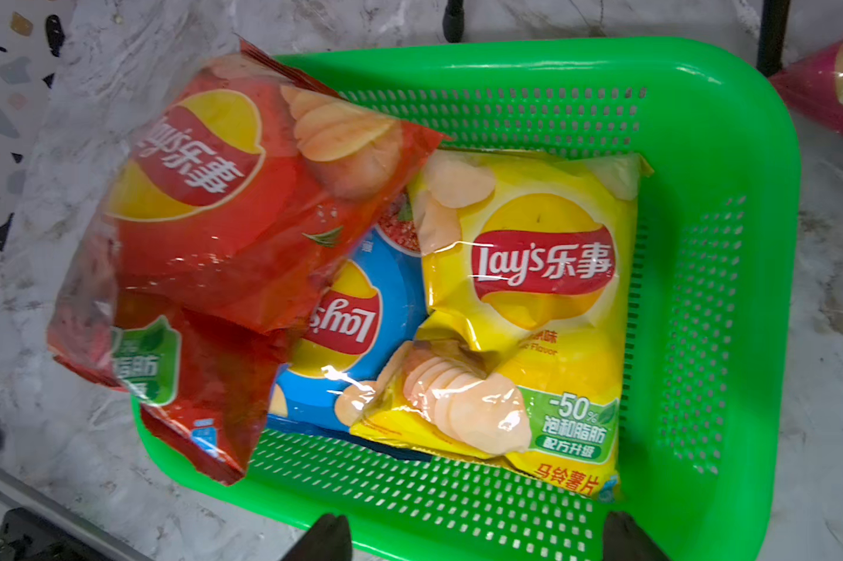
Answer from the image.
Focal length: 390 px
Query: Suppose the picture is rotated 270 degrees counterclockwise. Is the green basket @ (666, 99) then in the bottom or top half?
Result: Bottom.
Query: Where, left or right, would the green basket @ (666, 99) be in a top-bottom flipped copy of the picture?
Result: Right.
